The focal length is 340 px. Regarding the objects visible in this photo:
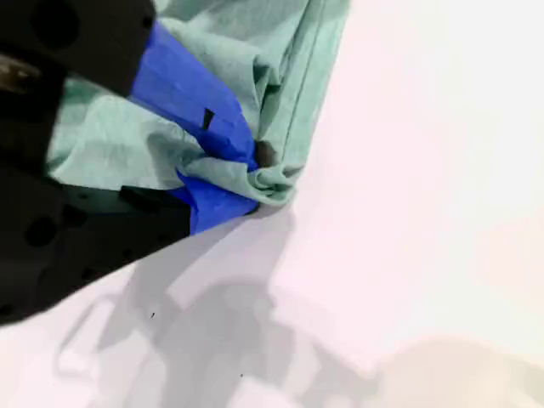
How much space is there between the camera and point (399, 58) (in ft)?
0.36

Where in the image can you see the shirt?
[246, 51]

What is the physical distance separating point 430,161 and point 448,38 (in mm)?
39

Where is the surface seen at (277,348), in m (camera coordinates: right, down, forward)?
(0.001, 0.047, 0.111)

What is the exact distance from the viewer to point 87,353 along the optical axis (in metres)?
0.16

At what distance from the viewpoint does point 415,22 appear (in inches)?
4.26

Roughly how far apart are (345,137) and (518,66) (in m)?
0.05

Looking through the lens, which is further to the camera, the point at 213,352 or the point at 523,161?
the point at 213,352

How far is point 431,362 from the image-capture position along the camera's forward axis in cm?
8.9

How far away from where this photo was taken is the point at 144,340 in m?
0.14

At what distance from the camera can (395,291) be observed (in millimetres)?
96

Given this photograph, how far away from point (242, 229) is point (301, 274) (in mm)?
31

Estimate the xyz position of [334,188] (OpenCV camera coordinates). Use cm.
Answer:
(2.0, -0.7, 11.2)

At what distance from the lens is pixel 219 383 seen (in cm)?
12.1

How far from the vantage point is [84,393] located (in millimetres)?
156

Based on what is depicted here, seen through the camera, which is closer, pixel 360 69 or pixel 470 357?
pixel 470 357
